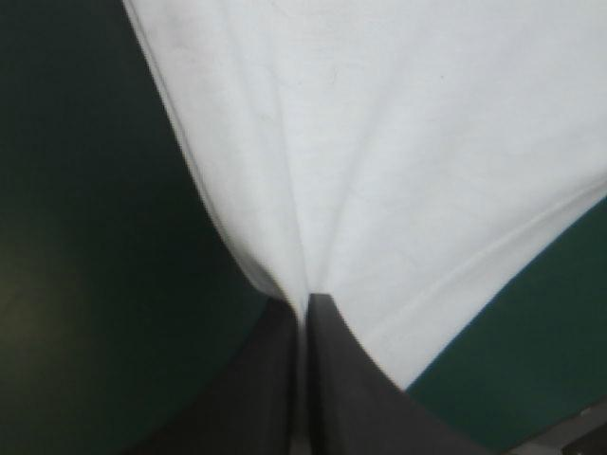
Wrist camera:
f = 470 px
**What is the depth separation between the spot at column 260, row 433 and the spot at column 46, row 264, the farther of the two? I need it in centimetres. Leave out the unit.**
15.2

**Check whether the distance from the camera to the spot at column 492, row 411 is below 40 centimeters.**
Yes.

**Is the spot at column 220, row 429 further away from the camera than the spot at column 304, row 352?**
No.

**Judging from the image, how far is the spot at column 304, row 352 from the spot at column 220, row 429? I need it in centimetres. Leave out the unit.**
4.6

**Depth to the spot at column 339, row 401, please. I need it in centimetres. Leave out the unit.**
7.2

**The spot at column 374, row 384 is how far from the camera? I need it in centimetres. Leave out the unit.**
7.7

